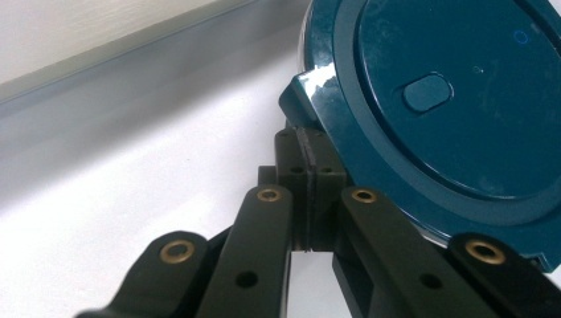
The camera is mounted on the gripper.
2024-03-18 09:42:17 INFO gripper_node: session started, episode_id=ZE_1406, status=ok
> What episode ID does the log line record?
ZE_1406
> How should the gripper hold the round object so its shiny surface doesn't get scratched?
Grip it gently by the protruding tab at its edge and avoid dragging the fingers across the glossy top.
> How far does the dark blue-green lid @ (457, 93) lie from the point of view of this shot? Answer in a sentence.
The distance between the lens and the dark blue-green lid @ (457, 93) is 11 centimetres.
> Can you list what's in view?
A teal round lid-like object, black gripper fingers, a white surface and a pale raised edge.
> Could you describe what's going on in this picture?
A black two-fingered gripper is closed at the edge of a glossy, dark teal round object that looks like a lid. The object rests on a plain white surface, with a pale raised edge running across the upper left. A soft shadow falls across the surface beside it.
